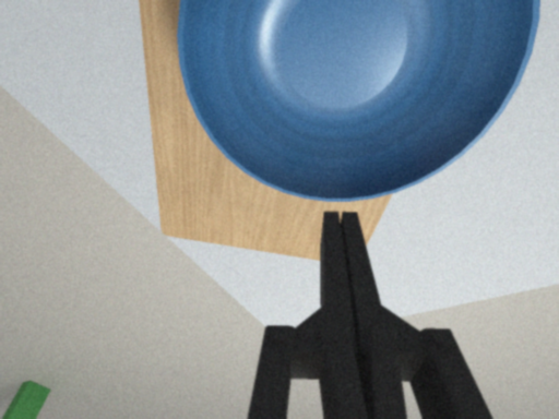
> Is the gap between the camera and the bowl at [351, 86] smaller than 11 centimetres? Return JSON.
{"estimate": false}
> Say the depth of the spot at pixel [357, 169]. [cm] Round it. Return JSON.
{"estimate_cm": 26}
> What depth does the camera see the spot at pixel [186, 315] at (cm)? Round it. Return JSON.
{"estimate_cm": 168}
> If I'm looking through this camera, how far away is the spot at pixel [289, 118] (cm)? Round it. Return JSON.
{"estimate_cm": 26}
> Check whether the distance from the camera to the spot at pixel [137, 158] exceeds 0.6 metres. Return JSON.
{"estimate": false}
